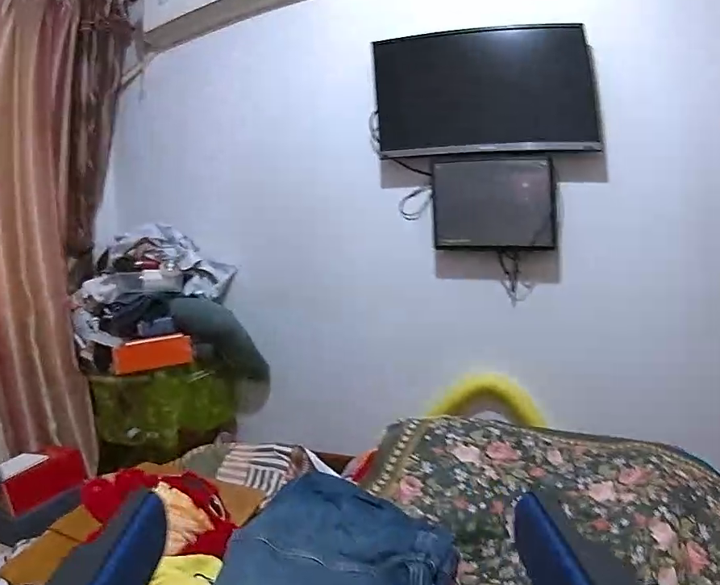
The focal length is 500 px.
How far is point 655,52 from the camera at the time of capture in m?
1.292

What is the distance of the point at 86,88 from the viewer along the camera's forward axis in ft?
6.042

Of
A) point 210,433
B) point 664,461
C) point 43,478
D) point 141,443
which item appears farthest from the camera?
point 210,433

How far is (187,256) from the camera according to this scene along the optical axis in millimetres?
1805

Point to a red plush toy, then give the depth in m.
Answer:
[183, 511], 0.697 m

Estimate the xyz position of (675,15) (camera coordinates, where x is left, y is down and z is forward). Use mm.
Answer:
(-1062, -986, 1243)

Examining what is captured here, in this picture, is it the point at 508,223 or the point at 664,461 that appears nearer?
the point at 664,461

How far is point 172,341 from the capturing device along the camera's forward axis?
154.7 cm

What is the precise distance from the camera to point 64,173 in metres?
1.789

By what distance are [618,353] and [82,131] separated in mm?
2259

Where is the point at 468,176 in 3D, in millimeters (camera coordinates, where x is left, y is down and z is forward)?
(-336, -368, 1502)

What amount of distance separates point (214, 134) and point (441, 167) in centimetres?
96.3

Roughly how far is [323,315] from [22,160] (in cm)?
133.5

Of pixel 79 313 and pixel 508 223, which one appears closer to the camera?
pixel 508 223

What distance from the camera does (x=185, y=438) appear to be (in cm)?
160.3

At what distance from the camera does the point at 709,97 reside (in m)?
1.240

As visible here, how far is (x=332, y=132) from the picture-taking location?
1.733 meters

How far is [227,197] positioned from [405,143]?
76.0 centimetres
